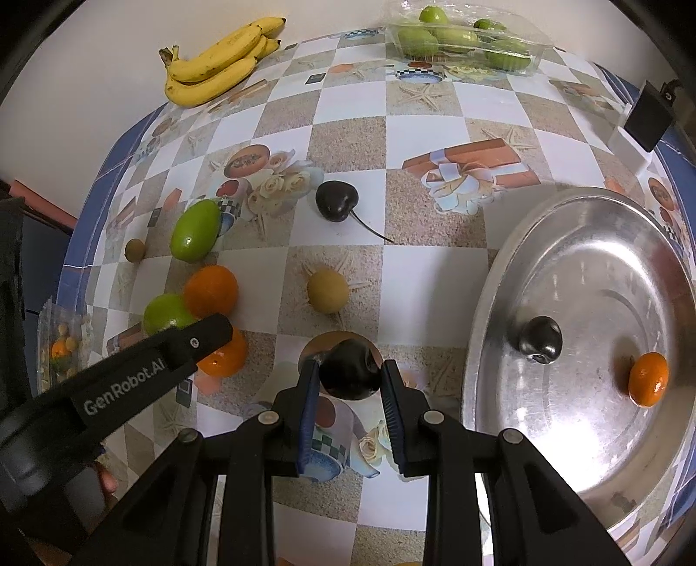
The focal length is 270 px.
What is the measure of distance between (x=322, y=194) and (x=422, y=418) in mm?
143

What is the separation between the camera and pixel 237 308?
7.31 inches

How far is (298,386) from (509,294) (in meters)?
0.116

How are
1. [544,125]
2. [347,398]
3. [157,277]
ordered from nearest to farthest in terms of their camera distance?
[347,398] < [544,125] < [157,277]

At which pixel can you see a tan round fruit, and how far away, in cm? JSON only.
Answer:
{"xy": [326, 290], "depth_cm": 14.8}

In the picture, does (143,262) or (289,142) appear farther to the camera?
(143,262)

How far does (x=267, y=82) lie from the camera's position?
25.2 centimetres

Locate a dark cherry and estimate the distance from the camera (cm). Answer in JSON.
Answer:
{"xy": [350, 369], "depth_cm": 11.3}

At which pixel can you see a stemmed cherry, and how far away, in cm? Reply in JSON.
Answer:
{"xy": [335, 200], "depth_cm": 16.2}

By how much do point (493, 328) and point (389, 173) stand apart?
128mm

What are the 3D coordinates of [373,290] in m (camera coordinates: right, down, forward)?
(0.016, -0.006, 0.164)

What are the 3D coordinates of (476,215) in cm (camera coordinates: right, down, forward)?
(8.6, -5.6, 15.6)

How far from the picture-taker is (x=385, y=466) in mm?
137

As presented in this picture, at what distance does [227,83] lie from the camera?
0.266m

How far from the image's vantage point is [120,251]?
0.841 feet

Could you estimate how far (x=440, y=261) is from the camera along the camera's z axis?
0.156 meters

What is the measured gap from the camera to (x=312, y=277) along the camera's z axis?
15.2cm

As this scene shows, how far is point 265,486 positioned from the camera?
0.051 metres

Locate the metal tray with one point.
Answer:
[578,243]

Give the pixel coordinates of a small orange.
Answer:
(648, 379)

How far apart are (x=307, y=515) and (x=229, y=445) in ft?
0.416

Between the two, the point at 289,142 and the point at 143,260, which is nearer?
the point at 289,142
